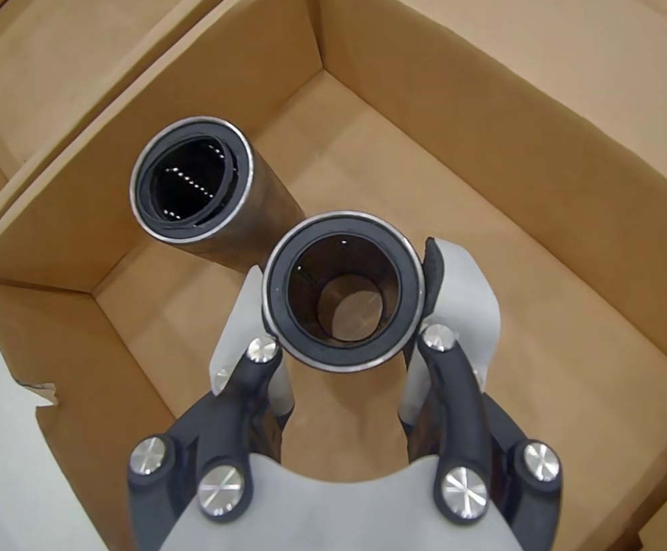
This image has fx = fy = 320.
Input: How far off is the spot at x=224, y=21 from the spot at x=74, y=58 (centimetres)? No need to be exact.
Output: 20 centimetres
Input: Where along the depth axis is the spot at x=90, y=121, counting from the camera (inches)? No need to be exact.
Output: 6 inches
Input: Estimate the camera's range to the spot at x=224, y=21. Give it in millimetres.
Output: 145 millimetres
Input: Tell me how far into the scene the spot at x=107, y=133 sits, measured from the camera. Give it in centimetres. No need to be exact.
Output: 15 centimetres
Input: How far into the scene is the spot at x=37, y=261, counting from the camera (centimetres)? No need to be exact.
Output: 17 centimetres
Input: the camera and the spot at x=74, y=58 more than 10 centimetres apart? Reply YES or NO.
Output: YES
